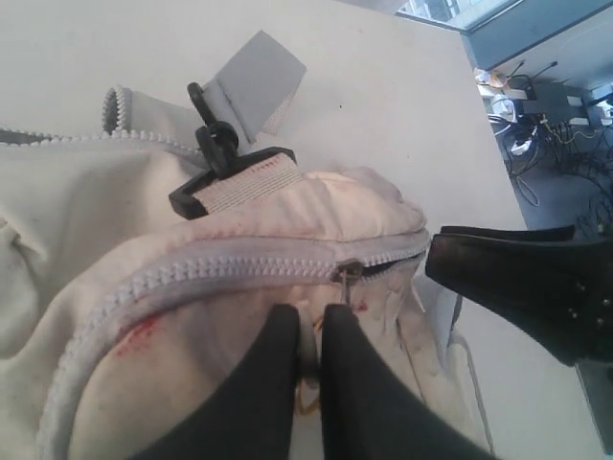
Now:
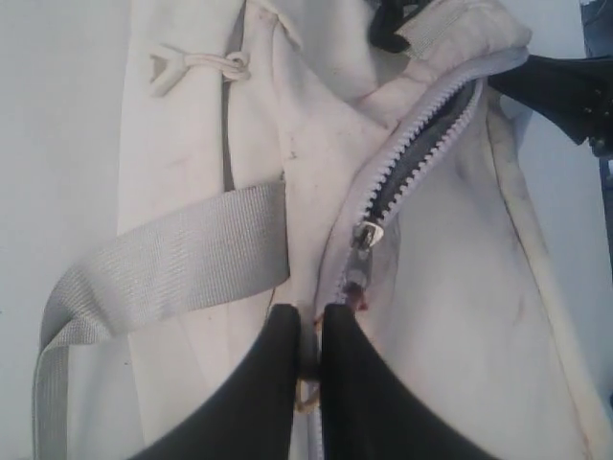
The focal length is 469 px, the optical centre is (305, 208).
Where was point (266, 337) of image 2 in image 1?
on the gripper
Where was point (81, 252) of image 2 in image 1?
out of view
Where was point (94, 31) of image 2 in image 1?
out of view
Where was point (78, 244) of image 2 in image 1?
out of view
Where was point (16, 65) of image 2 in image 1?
out of view
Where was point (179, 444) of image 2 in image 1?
on the gripper
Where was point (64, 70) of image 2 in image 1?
out of view
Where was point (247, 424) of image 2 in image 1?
on the gripper
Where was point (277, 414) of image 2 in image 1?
on the gripper
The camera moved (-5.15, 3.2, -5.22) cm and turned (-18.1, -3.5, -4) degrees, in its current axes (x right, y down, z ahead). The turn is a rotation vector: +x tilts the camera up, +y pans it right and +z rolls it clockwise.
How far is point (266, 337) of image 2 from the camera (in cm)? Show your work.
Same point in image 1: it moves with the camera, so can't triangulate
Depth by eye ≈ 9.5 cm
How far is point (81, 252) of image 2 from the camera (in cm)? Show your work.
Same point in image 1: out of view, so can't triangulate
Depth by eye ≈ 25.5 cm
